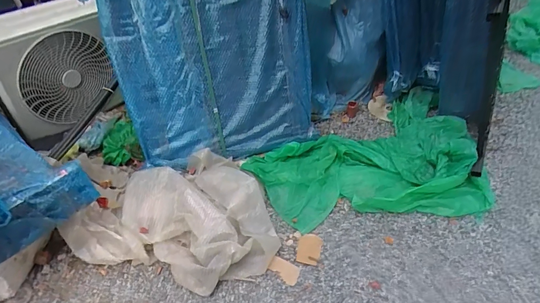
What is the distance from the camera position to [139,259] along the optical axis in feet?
4.128

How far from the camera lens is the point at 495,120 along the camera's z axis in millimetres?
2090

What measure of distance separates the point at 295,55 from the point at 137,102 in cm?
71.9

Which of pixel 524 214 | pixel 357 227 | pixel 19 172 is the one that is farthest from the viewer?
pixel 524 214

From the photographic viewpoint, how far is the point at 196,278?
120.1 centimetres

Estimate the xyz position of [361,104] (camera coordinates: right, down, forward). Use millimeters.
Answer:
(554, -281, 2092)

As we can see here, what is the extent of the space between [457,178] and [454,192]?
6.4 centimetres

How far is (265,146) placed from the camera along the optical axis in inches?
64.99

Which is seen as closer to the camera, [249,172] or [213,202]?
[213,202]

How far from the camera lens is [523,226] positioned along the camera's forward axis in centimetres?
155.5

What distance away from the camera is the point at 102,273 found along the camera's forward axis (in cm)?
123.2

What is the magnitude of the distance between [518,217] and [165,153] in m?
1.626

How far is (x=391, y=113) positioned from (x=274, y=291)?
1.296m

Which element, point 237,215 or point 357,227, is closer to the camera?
point 237,215

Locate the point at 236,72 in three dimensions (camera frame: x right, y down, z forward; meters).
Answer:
(-0.142, -0.332, 1.460)

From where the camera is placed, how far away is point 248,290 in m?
1.220

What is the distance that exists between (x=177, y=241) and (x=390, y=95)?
1525 millimetres

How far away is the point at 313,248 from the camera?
53.46 inches

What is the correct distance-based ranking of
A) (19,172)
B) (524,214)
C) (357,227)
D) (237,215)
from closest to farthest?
(19,172), (237,215), (357,227), (524,214)

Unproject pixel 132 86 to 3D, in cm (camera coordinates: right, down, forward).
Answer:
(-53.9, -25.4, 136.0)

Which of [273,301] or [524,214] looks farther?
[524,214]

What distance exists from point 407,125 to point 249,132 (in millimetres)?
894

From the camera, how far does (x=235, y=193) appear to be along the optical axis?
4.550 feet
